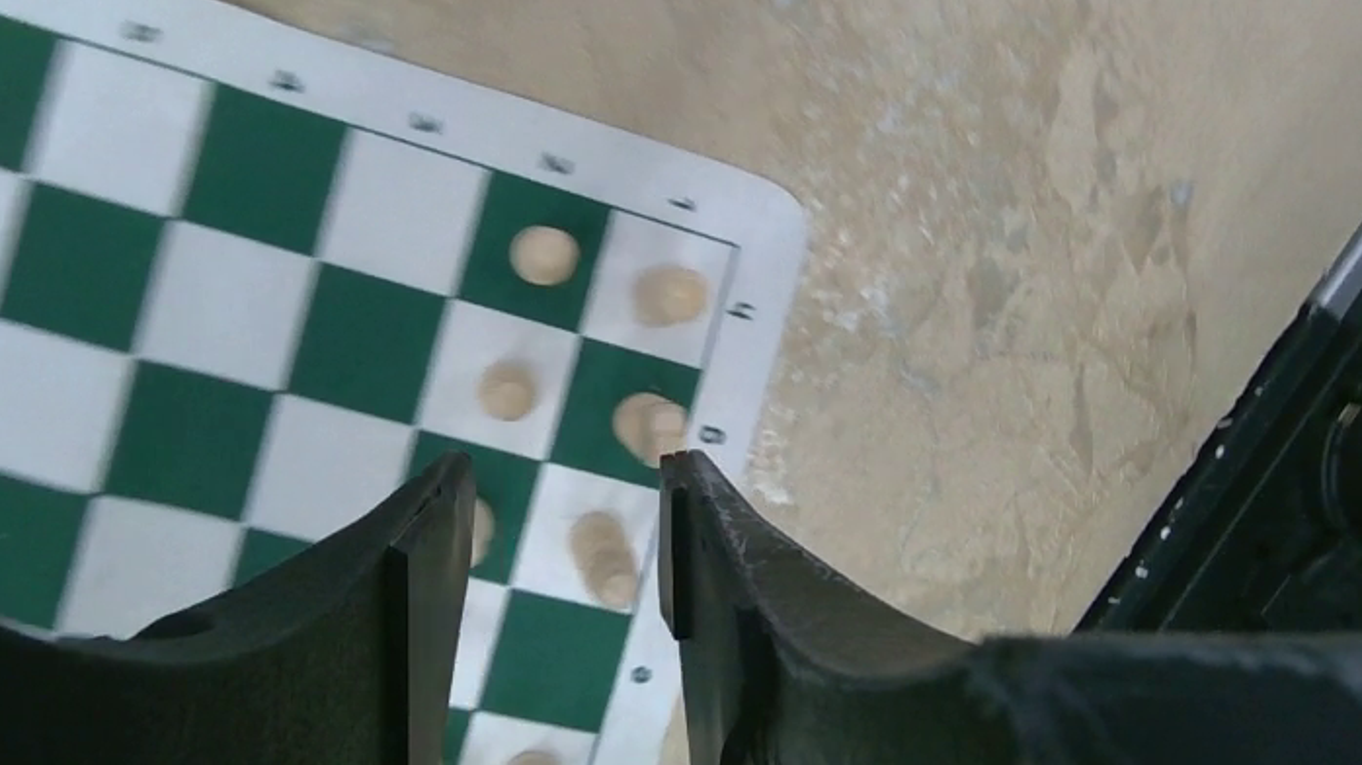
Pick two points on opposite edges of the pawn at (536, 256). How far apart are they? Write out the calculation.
Actual size ≈ 1.9 cm
Edges: (510, 256), (578, 256)
Size in the image = 578 - 510 = 68 px
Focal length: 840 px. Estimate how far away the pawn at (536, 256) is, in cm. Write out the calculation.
Distance = focal length · actual size / size in the image = 840 · 1.9 / 68 = 23.5 cm
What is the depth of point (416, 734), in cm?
10.1
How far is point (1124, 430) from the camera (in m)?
0.270
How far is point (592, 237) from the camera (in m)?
0.236
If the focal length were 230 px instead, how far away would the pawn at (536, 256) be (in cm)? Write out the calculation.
Distance = focal length · actual size / size in the image = 230 · 1.9 / 68 = 6.4 cm
